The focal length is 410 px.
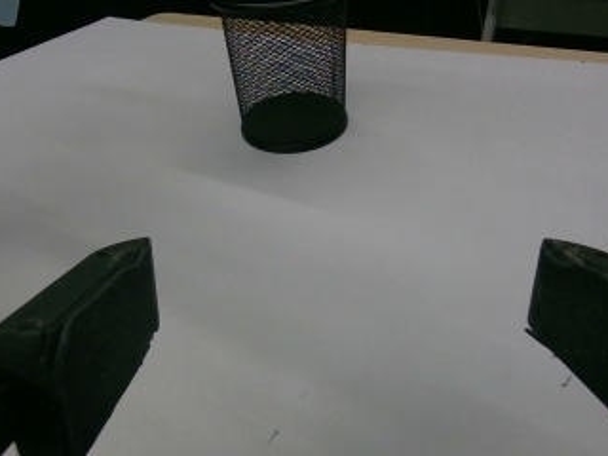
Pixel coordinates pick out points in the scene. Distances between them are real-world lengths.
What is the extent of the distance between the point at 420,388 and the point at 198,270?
0.125 metres

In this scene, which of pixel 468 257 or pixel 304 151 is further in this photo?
pixel 304 151

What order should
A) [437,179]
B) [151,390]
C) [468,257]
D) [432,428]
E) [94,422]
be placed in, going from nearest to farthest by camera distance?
1. [94,422]
2. [432,428]
3. [151,390]
4. [468,257]
5. [437,179]

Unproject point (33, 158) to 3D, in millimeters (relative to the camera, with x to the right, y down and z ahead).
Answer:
(-212, -54, 322)

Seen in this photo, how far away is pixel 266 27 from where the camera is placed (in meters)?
0.239

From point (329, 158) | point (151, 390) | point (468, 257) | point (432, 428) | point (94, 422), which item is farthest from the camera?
point (329, 158)

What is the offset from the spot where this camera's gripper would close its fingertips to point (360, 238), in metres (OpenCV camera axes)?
(0.022, 0.000, 0.117)

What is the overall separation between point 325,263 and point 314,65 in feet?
0.417

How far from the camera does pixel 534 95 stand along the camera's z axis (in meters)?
0.326

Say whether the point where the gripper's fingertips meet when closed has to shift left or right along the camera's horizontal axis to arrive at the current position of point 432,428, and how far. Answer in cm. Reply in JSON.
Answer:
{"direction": "right", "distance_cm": 3.9}

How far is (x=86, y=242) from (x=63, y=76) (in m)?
0.287

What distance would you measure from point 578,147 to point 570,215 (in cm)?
7.4

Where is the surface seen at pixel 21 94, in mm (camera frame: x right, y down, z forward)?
(-286, -136, 416)

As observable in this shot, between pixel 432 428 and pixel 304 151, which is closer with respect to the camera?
pixel 432 428

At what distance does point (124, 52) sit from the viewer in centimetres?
47.8

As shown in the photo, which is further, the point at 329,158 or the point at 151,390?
the point at 329,158

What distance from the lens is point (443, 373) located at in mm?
170

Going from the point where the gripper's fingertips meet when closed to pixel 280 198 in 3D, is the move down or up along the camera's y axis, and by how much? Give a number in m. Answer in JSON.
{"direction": "up", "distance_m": 0.025}

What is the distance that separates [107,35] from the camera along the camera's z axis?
528 mm

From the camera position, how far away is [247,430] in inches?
6.29

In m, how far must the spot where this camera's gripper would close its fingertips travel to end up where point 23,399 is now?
0.075

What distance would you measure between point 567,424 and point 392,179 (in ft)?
0.521

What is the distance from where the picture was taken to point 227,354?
0.184 meters

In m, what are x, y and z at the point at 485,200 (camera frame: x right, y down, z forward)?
(0.107, -0.016, 0.243)

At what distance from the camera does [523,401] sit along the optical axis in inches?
6.24

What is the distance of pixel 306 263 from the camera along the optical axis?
0.220 m

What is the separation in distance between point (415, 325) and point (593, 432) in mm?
73
